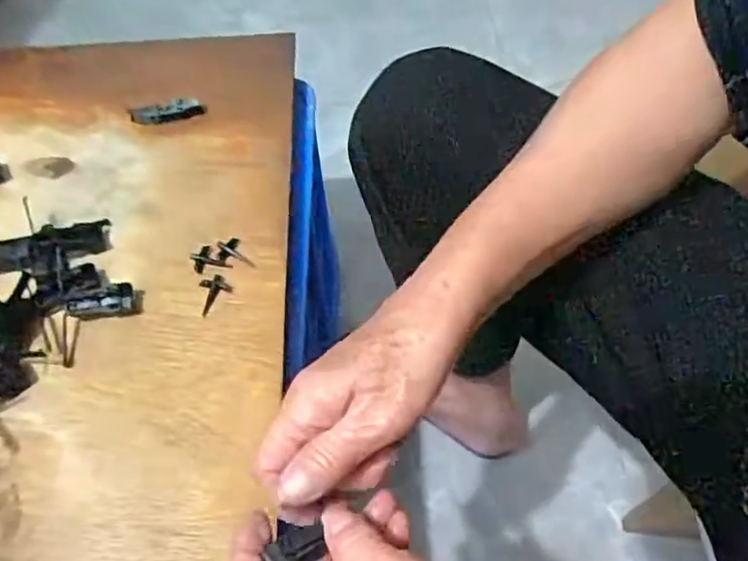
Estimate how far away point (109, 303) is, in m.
0.453
